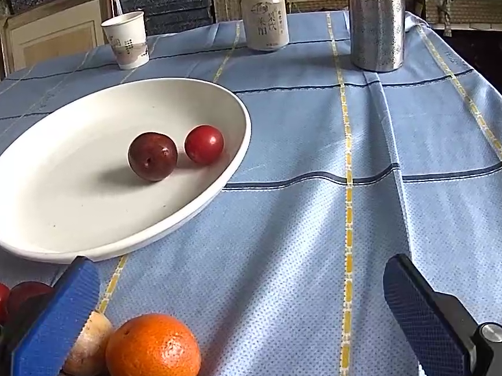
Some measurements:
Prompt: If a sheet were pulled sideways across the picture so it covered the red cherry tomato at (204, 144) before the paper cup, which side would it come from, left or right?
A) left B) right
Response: B) right

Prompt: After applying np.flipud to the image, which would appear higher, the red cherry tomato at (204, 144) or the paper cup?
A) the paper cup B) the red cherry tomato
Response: B) the red cherry tomato

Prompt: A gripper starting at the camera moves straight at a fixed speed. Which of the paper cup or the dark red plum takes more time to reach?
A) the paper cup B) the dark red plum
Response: A) the paper cup

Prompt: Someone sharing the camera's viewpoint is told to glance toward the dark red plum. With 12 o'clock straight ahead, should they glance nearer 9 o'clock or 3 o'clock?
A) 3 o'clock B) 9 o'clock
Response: B) 9 o'clock

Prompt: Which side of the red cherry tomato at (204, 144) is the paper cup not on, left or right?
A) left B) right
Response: B) right

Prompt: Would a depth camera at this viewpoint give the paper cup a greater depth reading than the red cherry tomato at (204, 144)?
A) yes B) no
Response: A) yes

